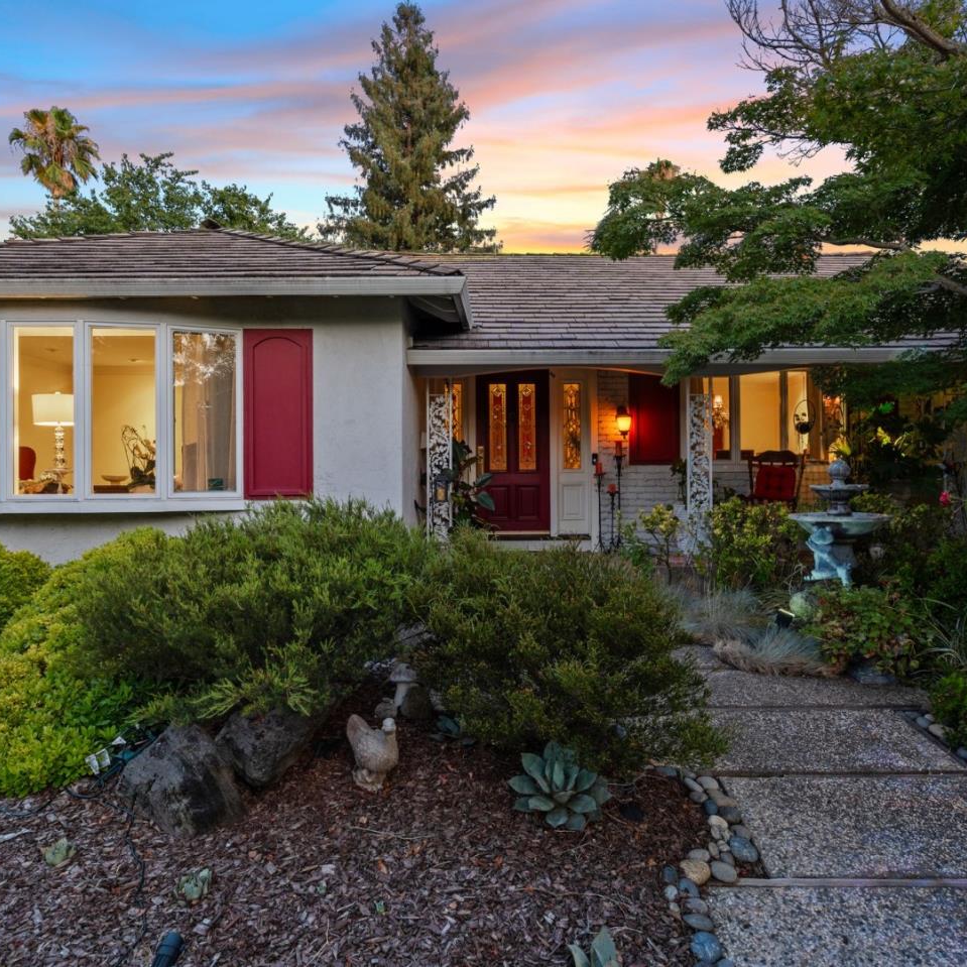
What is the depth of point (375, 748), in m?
2.830
